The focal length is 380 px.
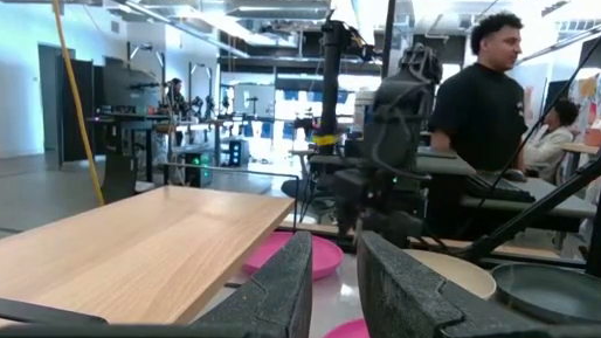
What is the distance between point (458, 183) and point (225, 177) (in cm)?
376.1

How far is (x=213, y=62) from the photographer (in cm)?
505.9

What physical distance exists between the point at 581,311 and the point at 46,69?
6260mm

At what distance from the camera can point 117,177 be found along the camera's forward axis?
367.5 centimetres

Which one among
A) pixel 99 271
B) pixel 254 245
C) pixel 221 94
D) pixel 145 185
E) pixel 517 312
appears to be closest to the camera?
pixel 99 271

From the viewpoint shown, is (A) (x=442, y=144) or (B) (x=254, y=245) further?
(A) (x=442, y=144)

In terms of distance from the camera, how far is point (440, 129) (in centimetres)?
141.0

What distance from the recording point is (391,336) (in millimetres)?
75

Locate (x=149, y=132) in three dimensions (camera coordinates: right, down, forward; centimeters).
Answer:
(-157.4, -37.3, 395.6)

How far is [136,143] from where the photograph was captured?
3.979 m

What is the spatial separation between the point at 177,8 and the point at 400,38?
4550 mm

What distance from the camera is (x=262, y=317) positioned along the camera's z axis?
0.060m

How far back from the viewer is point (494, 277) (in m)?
0.608

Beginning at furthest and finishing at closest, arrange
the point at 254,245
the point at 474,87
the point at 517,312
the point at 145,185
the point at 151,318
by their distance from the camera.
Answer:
1. the point at 145,185
2. the point at 474,87
3. the point at 517,312
4. the point at 254,245
5. the point at 151,318

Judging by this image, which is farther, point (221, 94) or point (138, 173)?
point (221, 94)

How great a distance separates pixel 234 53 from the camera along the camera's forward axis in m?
4.879

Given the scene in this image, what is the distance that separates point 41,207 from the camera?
11.509ft

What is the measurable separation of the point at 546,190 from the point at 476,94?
40.9 cm

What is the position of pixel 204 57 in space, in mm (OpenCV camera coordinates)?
(-1257, -1441, 5010)

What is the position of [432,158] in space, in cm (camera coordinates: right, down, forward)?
(41.3, -3.2, 119.1)

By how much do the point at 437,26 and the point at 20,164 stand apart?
574.4 centimetres

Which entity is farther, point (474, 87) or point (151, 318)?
point (474, 87)

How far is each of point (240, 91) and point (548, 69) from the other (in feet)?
11.918
